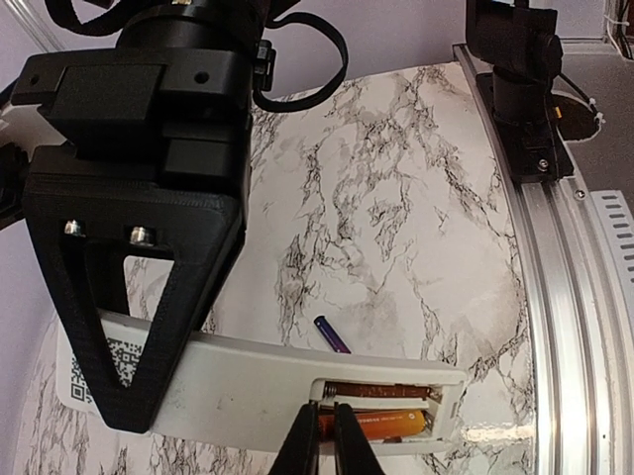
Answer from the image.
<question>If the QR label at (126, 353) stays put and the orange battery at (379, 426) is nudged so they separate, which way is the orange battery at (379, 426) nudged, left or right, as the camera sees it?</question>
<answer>right</answer>
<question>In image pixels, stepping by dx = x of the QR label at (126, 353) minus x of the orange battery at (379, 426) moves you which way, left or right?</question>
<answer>left</answer>
